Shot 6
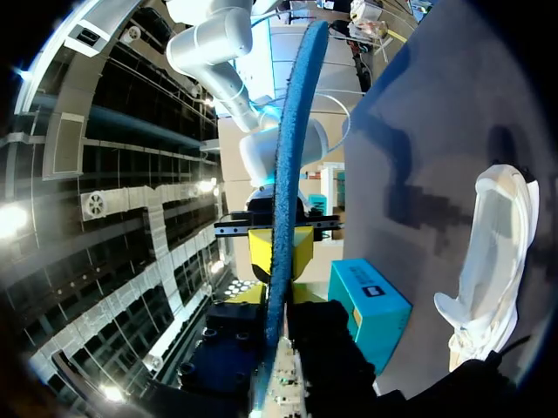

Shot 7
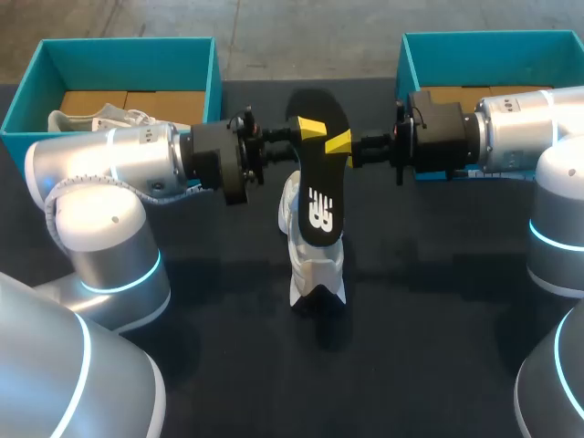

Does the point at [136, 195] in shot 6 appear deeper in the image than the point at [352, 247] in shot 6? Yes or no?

yes

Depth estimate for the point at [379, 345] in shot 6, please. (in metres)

0.32 meters

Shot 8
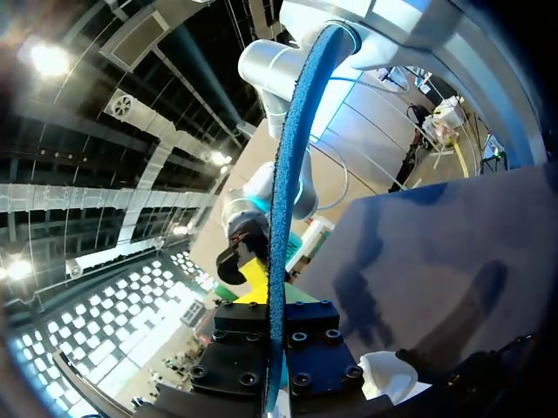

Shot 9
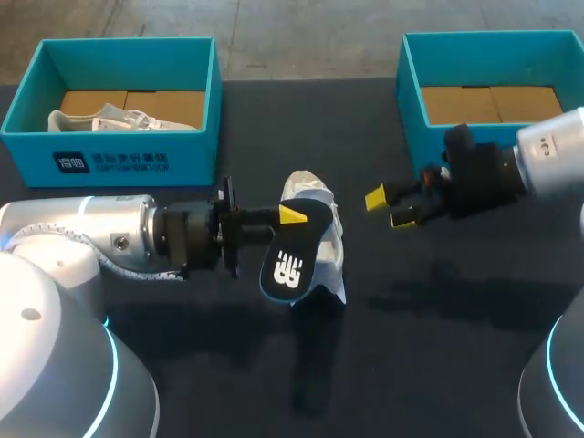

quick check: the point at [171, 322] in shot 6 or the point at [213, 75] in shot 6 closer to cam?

the point at [213, 75] in shot 6

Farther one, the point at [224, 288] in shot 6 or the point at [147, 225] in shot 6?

the point at [224, 288] in shot 6

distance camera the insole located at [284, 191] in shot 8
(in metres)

0.06 meters

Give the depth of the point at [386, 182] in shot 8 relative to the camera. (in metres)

2.04 meters

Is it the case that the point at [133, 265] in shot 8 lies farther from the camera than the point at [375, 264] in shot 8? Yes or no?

yes

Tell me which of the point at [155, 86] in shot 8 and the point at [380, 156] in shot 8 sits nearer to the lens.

the point at [380, 156] in shot 8

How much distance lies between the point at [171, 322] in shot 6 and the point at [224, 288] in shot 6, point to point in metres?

3.27 meters

